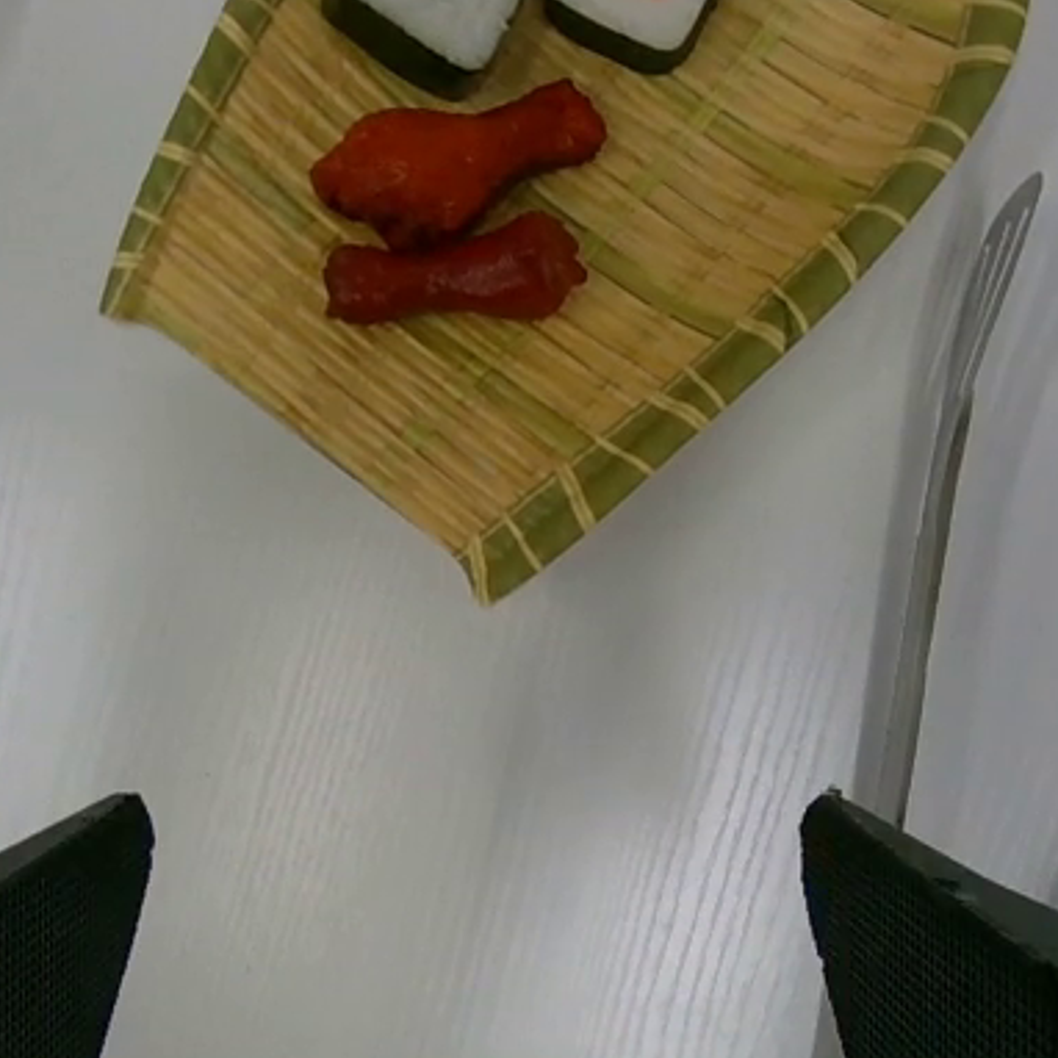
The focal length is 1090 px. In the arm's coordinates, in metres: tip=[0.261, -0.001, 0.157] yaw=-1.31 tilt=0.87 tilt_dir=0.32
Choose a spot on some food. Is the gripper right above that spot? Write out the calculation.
Food: at (450, 164)
Spot straight below the gripper: (513, 735)
Error right in the image ≈ -0.014 m
Error up in the image ≈ 0.134 m
Image right, in the arm's axes = (cos(yaw), sin(yaw)) = (cos(-1.31), sin(-1.31)) = (0.258, -0.966)
Image up, in the arm's axes = (-sin(yaw), cos(yaw)) = (0.966, 0.258)
Move = error right * image right + error up * image up = -0.014 * (0.258, -0.966) + 0.134 * (0.966, 0.258) = (0.126, 0.048) m
New position = tip + move = (0.261, -0.001) + (0.126, 0.048) = (0.387, 0.047) m
Distance to move = sqrt(0.126^2 + 0.048^2) = 0.135 m
Lined up (within 0.02 m)? 0.135 >= 0.02, so no
